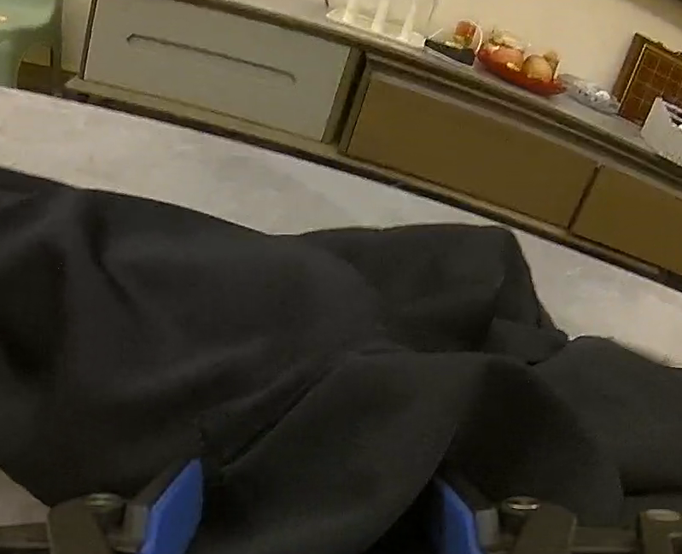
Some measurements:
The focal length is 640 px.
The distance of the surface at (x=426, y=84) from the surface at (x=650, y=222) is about 2.1ft.
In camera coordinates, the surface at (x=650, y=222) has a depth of 4.8ft.
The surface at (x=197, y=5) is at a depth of 4.3ft.
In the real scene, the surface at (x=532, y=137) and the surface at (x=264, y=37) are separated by 2.1ft, point to point.
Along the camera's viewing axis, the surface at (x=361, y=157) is 4.8ft out.
